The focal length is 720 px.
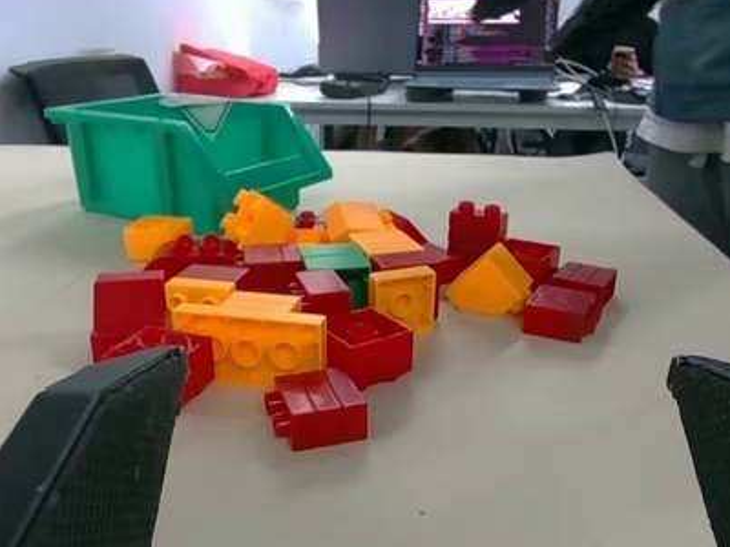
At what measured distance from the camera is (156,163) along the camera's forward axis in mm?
530

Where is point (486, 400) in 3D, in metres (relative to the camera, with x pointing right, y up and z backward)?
(0.050, -0.052, -0.292)

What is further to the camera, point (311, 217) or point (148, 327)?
point (311, 217)

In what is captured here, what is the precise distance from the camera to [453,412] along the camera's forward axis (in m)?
0.282

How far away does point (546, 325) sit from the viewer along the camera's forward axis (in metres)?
0.351

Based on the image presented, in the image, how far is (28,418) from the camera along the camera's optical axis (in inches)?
2.87

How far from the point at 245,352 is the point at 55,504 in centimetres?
23.3

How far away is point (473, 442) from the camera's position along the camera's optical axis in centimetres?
26.2

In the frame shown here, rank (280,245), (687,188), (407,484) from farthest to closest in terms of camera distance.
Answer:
(687,188) > (280,245) > (407,484)

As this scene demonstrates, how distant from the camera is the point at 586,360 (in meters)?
0.329

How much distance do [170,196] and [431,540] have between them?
0.383 m

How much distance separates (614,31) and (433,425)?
0.247 m

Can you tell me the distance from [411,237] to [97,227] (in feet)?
0.815

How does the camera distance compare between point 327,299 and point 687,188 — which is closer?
point 327,299

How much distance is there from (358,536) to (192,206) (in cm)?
35.7

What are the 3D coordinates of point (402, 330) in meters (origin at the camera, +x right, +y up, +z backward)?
(0.016, -0.025, -0.303)

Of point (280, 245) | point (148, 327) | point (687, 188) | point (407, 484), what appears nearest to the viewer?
point (407, 484)

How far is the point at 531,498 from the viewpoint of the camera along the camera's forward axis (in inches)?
9.05

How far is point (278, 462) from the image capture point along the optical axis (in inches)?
9.75

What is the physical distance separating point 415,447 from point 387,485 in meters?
0.025

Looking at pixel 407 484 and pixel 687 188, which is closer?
pixel 407 484

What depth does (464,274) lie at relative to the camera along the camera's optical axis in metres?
0.386

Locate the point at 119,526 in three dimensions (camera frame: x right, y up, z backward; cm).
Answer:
(-2.6, -2.7, -7.5)
